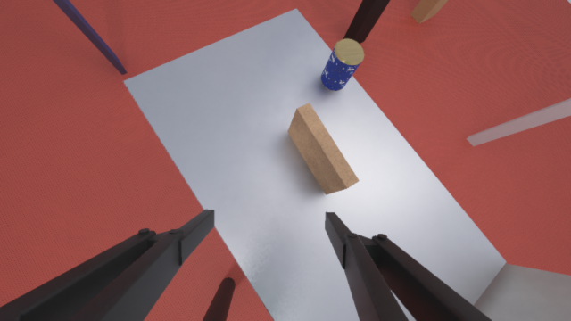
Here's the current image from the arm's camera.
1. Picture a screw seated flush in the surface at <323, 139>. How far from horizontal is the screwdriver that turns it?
89 degrees
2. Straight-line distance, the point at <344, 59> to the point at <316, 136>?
213mm
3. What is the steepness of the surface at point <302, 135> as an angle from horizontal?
90 degrees
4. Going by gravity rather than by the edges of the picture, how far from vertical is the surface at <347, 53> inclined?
90 degrees
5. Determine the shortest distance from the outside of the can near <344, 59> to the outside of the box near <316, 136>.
146mm
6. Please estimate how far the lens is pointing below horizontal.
73 degrees
